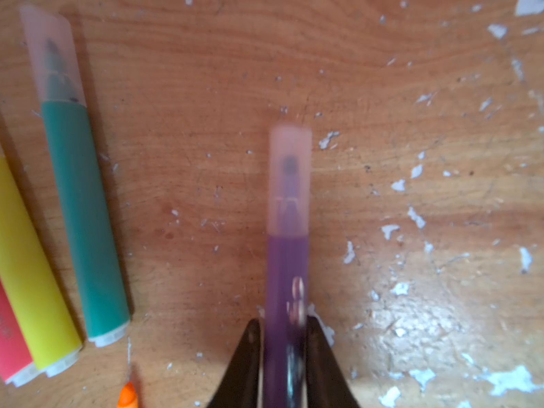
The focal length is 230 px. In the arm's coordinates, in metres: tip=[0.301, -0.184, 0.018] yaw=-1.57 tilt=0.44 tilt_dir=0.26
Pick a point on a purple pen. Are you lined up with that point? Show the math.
Purple pen: at (287, 286)
Going straight down, the gripper lands at: (276, 332)
Offset right in the image ≈ 0.005 m
Offset up in the image ≈ 0.020 m
Image right, in the arm's axes = (cos(yaw), sin(yaw)) = (cos(-1.57), sin(-1.57)) = (0.001, -1.000)
Image up, in the arm's axes = (-sin(yaw), cos(yaw)) = (1.000, 0.001)
Move = offset right · image right + offset up · image up = 0.005 · (0.001, -1.000) + 0.020 · (1.000, 0.001) = (0.020, -0.005) m
Goal = tip + move = (0.301, -0.184) + (0.020, -0.005) = (0.321, -0.189) m
Distance to move = √(0.020² + (-0.005)²) = 0.021 m
Lined up (within 0.02 m)? 0.021 ≥ 0.02, so no
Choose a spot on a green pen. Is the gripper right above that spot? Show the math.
Green pen: at (85, 214)
Going straight down, the gripper lands at: (276, 332)
Offset right in the image ≈ -0.081 m
Offset up in the image ≈ 0.044 m
Image right, in the arm's axes = (cos(yaw), sin(yaw)) = (cos(-1.57), sin(-1.57)) = (0.001, -1.000)
Image up, in the arm's axes = (-sin(yaw), cos(yaw)) = (1.000, 0.001)
Move = offset right · image right + offset up · image up = -0.081 · (0.001, -1.000) + 0.044 · (1.000, 0.001) = (0.044, 0.081) m
Goal = tip + move = (0.301, -0.184) + (0.044, 0.081) = (0.345, -0.103) m
Distance to move = √(0.044² + 0.081²) = 0.092 m
Lined up (within 0.02 m)? 0.092 ≥ 0.02, so no
